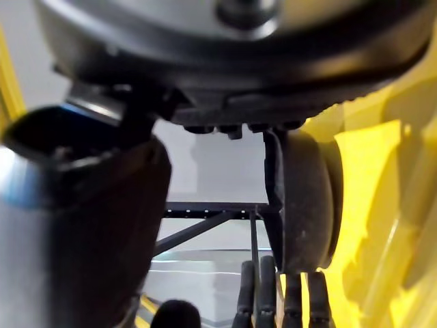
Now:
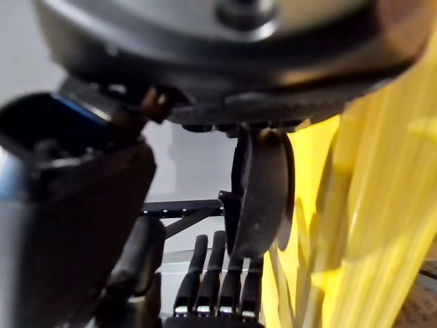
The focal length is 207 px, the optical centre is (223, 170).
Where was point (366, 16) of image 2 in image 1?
on the gripper
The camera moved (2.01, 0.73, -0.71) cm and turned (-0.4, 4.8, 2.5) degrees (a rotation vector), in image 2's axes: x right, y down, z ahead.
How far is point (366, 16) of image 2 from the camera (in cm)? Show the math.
Match in image 1: it moves with the camera, so can't triangulate
Estimated depth ≈ 4.2 cm
